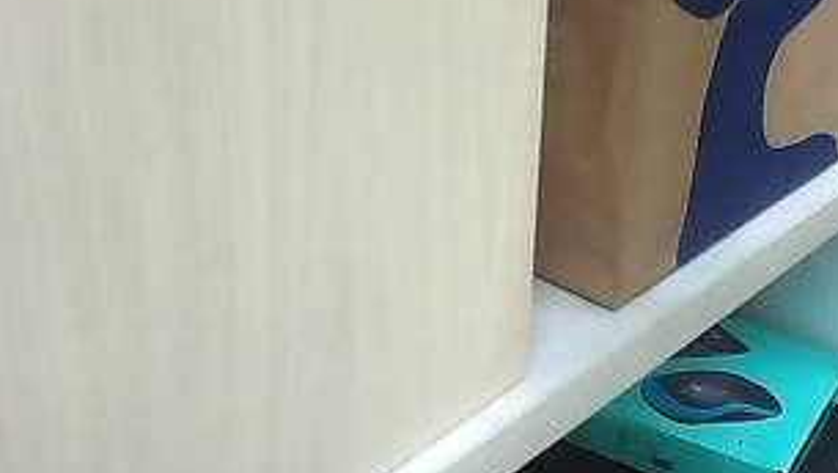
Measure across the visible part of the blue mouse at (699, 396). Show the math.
Real span ≈ 9.1 cm
Edge pixels: (644, 396), (773, 396)
Span in the image = 773 − 644 = 129 px
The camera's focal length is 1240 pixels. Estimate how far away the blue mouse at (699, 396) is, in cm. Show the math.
Distance = focal length × real span ÷ span in the image = 1240 × 9.1 ÷ 129 = 87.5 cm
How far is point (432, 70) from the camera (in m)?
0.320
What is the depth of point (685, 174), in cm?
46.3
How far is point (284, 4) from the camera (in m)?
0.271
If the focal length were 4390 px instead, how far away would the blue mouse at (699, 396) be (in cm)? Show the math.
Distance = focal length × real span ÷ span in the image = 4390 × 9.1 ÷ 129 = 309.7 cm
